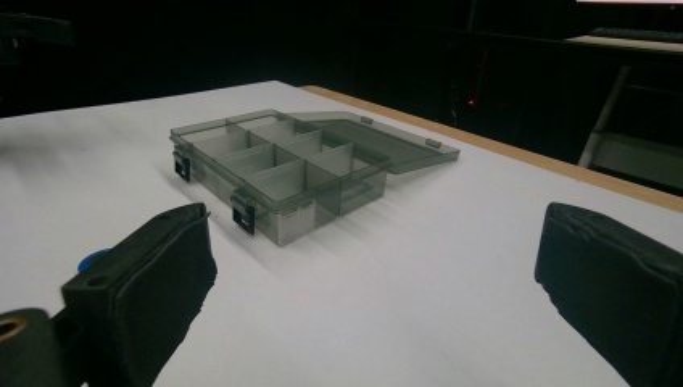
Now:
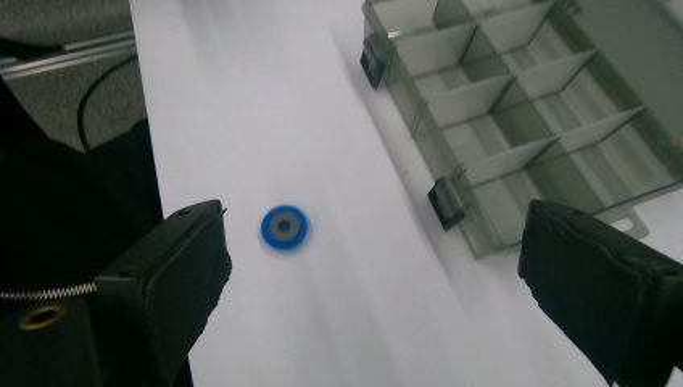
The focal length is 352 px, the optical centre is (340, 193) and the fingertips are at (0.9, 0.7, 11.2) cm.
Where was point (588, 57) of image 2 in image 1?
[318, 132]
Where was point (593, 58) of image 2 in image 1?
[323, 134]
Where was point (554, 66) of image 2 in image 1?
[298, 137]
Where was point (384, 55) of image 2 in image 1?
[186, 152]
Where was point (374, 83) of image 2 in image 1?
[187, 178]
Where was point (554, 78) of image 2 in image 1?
[297, 140]
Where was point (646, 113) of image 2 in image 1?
[354, 143]
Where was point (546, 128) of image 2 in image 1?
[296, 155]
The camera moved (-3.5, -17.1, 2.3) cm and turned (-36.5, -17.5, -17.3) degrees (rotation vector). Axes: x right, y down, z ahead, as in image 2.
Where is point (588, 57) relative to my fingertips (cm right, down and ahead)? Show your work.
In image 1: (318, 132)
Lens distortion: small
Corrected for the turn = (318, 132) rotated by (36.5, 17.5, 17.3) degrees = (521, -170)
Shift in y = -170 - 57 = -227 px
Pixels from centre = -170 - 193 = -363 px
Depth = (focal length * move down - pixels from centre * move ahead) / shift = (352 * (-17.1) - (-363) * 2.3) / (-227) = (-6019.2 - (-834.9)) / (-227) = -5184.3 / (-227) = 22.8 cm
Right of the camera ≈ 16.3 cm
Down from the camera ≈ -8.9 cm
From the fingertips = (right, down, depth) - fingertips = (16.3, -8.9, 22.8) - (0.9, 0.7, 11.2) = (15.4, -9.6, 11.6) cm
Between the fingers? no
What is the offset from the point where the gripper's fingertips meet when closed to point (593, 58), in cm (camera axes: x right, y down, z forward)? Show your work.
In image 1: (323, 134)
Lens distortion: small
Corrected for the turn = (323, 134) rotated by (36.5, 17.5, 17.3) degrees = (527, -165)
Shift in y = -165 - 58 = -223 px
Pixels from centre = -165 - 193 = -358 px
Depth = (focal length * move down - pixels from centre * move ahead) / shift = (352 * (-17.1) - (-358) * 2.3) / (-223) = (-6019.2 - (-823.4)) / (-223) = -5195.8 / (-223) = 23.3 cm
Right of the camera ≈ 17.0 cm
Down from the camera ≈ -9.0 cm
From the fingertips = (right, down, depth) - fingertips = (17.0, -9.0, 23.3) - (0.9, 0.7, 11.2) = (16.1, -9.7, 12.1) cm
Between the fingers? no
